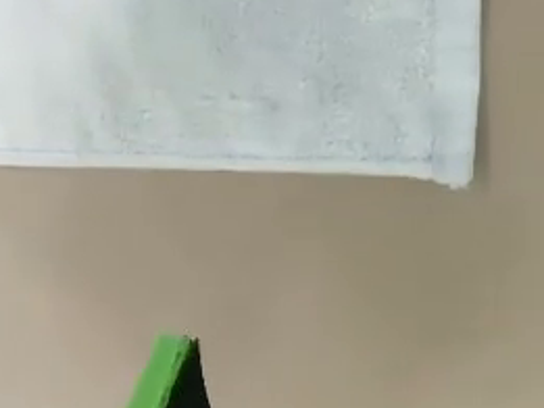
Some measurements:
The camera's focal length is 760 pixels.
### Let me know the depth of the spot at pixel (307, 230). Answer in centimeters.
About 32.1 centimetres.

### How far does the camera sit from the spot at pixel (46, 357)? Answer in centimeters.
About 39.0 centimetres.

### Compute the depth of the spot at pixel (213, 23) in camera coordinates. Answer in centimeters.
About 30.5 centimetres.

